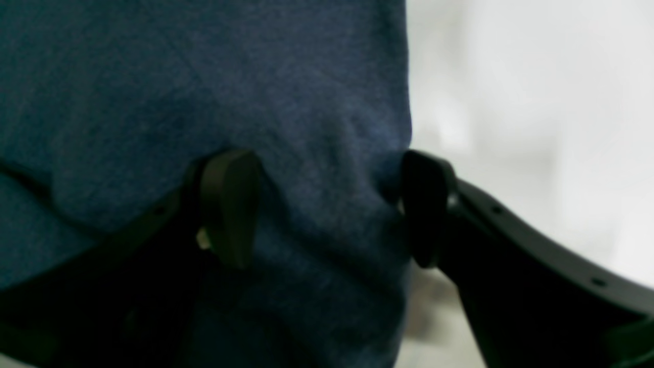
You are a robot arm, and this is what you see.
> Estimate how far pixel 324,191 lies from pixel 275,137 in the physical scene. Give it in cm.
2.8 cm
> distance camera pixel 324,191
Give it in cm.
10.3 cm
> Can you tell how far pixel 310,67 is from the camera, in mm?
111 mm
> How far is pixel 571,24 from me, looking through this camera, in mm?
133 mm
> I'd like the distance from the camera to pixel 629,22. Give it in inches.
5.2 in
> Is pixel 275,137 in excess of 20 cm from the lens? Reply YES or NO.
NO
